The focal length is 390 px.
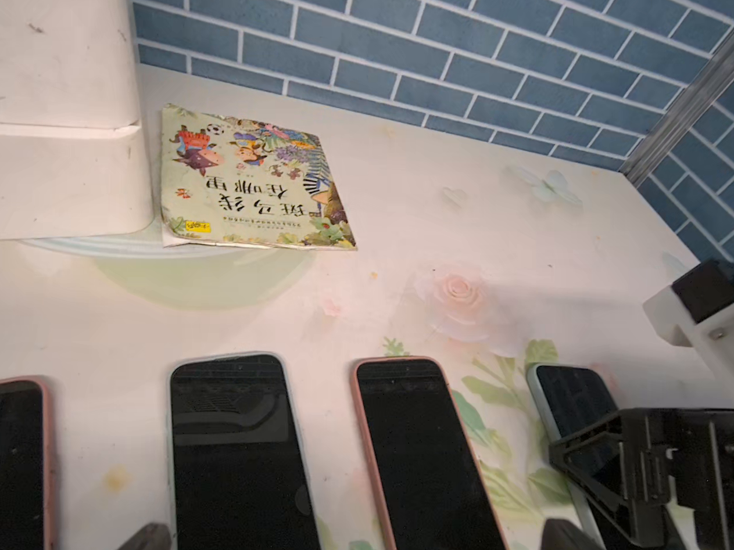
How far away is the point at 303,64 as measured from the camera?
21.18 inches

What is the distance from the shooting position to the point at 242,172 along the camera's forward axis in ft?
1.251

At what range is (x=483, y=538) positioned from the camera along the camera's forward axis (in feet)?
0.737

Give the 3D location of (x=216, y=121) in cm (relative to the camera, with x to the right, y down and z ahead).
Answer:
(-16.1, -15.0, 42.1)

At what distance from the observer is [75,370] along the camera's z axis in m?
0.223

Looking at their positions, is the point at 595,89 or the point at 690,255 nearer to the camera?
the point at 690,255

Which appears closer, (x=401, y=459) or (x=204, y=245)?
(x=401, y=459)

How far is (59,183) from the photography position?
0.850 ft

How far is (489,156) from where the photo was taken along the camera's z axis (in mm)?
595

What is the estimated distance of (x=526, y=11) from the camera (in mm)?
555

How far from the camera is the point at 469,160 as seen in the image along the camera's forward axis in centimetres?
56.7

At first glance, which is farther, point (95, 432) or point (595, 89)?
point (595, 89)

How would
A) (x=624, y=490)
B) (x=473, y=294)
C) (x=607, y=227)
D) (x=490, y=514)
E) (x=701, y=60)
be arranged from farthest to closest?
(x=701, y=60)
(x=607, y=227)
(x=473, y=294)
(x=490, y=514)
(x=624, y=490)

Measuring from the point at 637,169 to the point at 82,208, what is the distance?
83.4 cm

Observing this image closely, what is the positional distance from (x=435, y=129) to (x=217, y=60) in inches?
12.98

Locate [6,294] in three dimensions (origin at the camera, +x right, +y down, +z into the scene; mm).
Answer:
(-229, 12, 240)

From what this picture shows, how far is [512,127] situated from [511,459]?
0.545m

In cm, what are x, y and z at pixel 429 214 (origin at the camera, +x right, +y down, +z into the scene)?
(6.9, -6.0, 44.4)

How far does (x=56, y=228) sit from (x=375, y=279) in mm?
244

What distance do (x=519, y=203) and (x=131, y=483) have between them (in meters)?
0.502

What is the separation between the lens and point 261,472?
0.212 m

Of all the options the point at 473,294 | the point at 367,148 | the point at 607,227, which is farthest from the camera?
the point at 607,227

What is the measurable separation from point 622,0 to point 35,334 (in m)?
0.749
